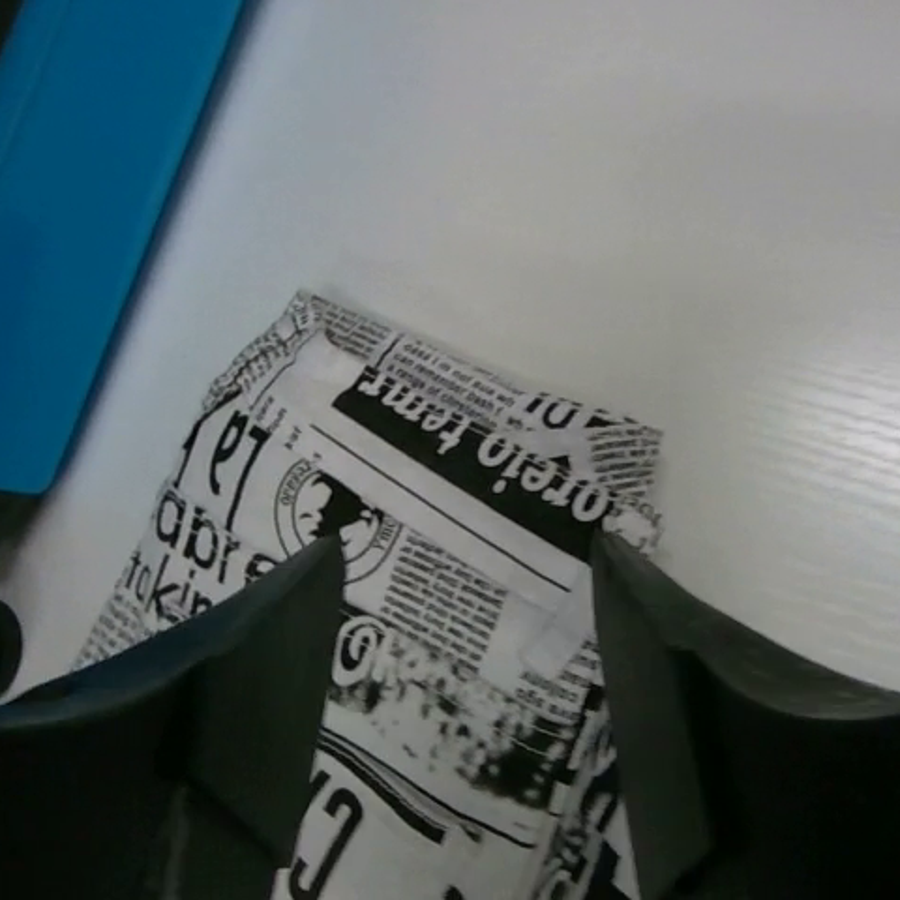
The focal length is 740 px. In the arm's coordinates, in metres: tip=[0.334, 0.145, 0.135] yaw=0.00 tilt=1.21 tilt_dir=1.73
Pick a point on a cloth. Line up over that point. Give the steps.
Cloth: pixel (452, 469)
Spot straight below the gripper: (572, 592)
Error right in the image ≈ -0.038 m
Error up in the image ≈ 0.041 m
Image right, in the arm's axes = (cos(yaw), sin(yaw)) = (cos(0.00), sin(0.00)) = (1.000, 0.000)
Image up, in the arm's axes = (-sin(yaw), cos(yaw)) = (0.000, 1.000)
Move = error right × image right + error up × image up = -0.038 × (1.000, 0.000) + 0.041 × (0.000, 1.000) = (-0.038, 0.041) m
New position = tip + move = (0.334, 0.145) + (-0.038, 0.041) = (0.296, 0.186) m
Distance to move = √((-0.038)² + 0.041²) = 0.056 m
Lined up to begin with (within 0.02 m)? 0.056 ≥ 0.02, so no
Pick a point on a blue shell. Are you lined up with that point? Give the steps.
Blue shell: pixel (77, 207)
Spot straight below the gripper: (572, 592)
Error right in the image ≈ -0.196 m
Error up in the image ≈ 0.164 m
Image right, in the arm's axes = (cos(yaw), sin(yaw)) = (cos(0.00), sin(0.00)) = (1.000, 0.000)
Image up, in the arm's axes = (-sin(yaw), cos(yaw)) = (0.000, 1.000)
Move = error right × image right + error up × image up = -0.196 × (1.000, 0.000) + 0.164 × (0.000, 1.000) = (-0.196, 0.164) m
New position = tip + move = (0.334, 0.145) + (-0.196, 0.164) = (0.138, 0.309) m
Distance to move = √((-0.196)² + 0.164²) = 0.256 m
Lined up (within 0.02 m)? 0.256 ≥ 0.02, so no
